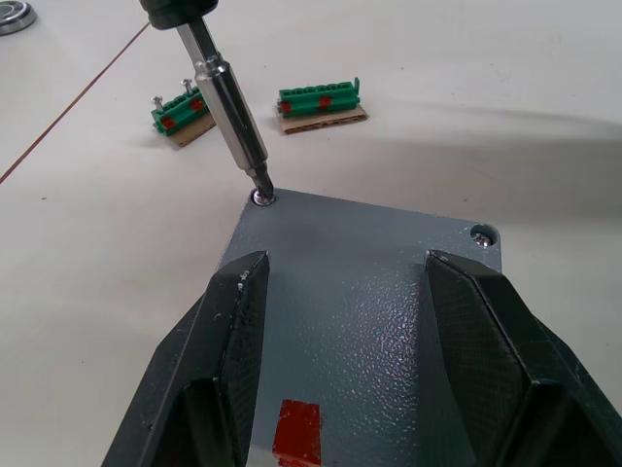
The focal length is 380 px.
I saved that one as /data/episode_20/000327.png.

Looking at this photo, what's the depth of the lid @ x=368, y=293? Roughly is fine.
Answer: 10 cm from the camera.
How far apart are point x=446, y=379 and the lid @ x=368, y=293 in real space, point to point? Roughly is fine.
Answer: Around 3 cm.
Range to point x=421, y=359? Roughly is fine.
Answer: Roughly 9 cm from the viewpoint.
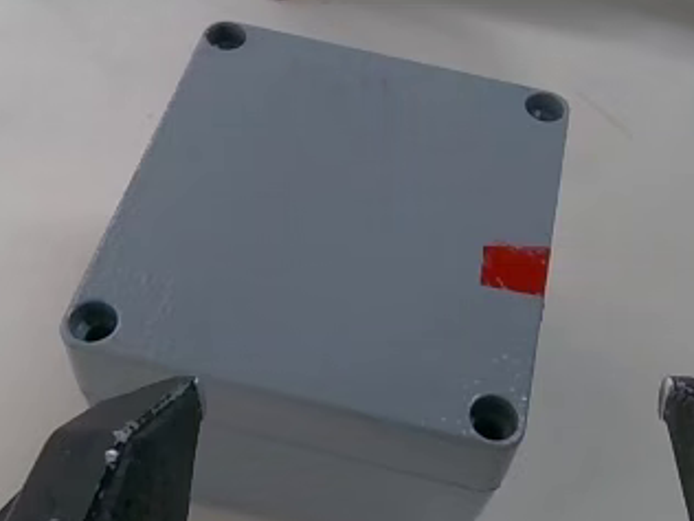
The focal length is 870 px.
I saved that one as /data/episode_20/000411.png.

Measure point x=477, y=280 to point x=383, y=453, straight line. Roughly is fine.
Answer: I get 3 cm.
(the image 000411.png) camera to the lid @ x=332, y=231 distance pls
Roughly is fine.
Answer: Looks like 14 cm.
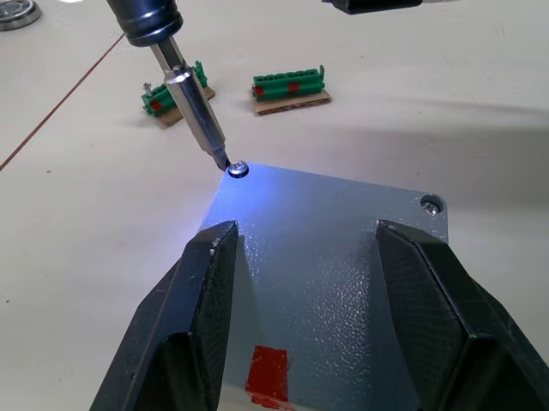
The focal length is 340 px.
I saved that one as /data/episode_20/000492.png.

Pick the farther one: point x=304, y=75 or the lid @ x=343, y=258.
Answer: That would be point x=304, y=75.
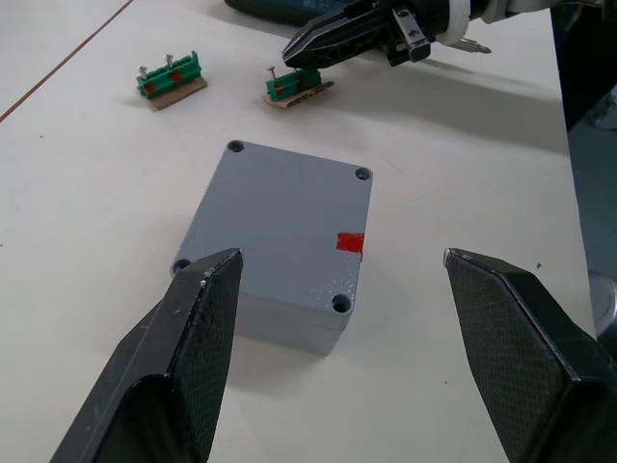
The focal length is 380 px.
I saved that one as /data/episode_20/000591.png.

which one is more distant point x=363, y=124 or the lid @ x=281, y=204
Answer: Point x=363, y=124 is more distant.
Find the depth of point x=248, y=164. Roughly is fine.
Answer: Roughly 18 cm.
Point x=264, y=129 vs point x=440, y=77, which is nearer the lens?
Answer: Point x=264, y=129 sits closer.
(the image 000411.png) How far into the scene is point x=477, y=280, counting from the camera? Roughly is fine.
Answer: Looks like 14 cm.
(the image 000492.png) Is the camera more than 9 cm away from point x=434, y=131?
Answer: yep
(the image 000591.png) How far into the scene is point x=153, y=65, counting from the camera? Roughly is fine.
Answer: Close to 30 cm.
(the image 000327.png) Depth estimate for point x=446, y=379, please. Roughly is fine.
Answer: About 8 cm.
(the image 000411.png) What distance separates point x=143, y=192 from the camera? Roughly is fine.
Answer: Somewhere near 15 cm.
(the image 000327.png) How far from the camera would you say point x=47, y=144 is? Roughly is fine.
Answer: The camera is 23 cm from point x=47, y=144.
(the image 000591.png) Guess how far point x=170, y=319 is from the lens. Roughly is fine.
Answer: About 6 cm from the camera.
